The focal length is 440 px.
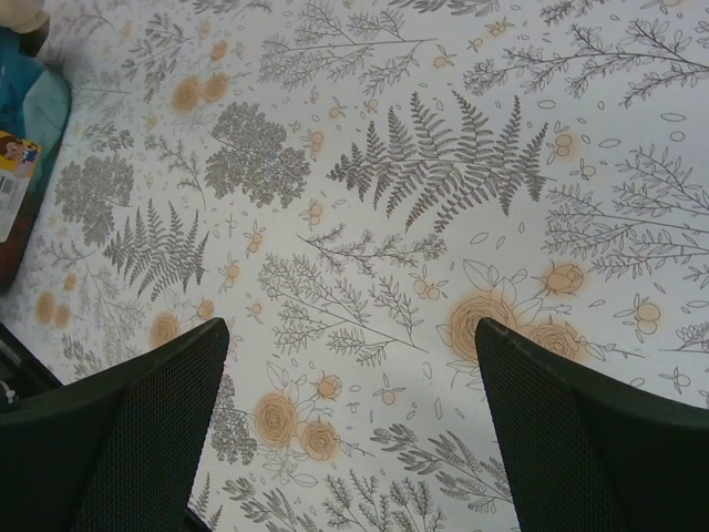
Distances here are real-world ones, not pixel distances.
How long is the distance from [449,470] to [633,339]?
13.0 cm

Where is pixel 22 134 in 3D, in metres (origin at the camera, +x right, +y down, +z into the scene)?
(-0.387, -0.159, 0.501)

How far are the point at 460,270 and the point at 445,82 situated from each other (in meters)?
0.133

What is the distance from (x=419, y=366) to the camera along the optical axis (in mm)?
285

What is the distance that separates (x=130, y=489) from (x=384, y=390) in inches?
8.73

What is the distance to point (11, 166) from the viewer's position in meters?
0.495

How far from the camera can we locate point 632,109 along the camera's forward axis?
245mm

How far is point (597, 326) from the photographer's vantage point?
9.42 inches

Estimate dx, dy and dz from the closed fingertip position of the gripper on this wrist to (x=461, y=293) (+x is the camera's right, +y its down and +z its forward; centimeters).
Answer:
(6.9, -0.5, 12.8)

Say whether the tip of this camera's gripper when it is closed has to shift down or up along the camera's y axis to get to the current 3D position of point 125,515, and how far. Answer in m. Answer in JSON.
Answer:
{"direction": "down", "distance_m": 0.028}

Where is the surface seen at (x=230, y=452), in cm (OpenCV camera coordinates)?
(-10.0, 14.6, 34.9)

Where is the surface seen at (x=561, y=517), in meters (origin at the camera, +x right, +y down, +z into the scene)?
(0.042, 0.050, 0.087)

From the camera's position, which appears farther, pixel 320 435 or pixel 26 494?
pixel 320 435

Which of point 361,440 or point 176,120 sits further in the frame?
point 176,120

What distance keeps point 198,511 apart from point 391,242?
0.273 meters

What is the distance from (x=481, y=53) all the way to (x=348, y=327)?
20.9 cm

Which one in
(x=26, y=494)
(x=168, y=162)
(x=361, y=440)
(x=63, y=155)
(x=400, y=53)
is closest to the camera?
(x=26, y=494)

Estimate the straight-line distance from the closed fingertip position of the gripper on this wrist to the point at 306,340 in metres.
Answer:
0.186

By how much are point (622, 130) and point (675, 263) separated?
0.264 feet

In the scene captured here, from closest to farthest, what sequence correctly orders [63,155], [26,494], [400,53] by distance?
[26,494] < [400,53] < [63,155]

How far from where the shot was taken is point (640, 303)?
9.10 inches

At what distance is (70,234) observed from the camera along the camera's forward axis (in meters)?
0.502

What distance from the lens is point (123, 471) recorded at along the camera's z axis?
8.3cm

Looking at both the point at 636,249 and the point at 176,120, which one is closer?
the point at 636,249

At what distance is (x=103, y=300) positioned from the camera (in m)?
0.455

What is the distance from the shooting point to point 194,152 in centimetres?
41.7

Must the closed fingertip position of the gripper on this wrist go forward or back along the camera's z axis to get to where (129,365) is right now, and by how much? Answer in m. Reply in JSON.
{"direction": "back", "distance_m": 0.049}
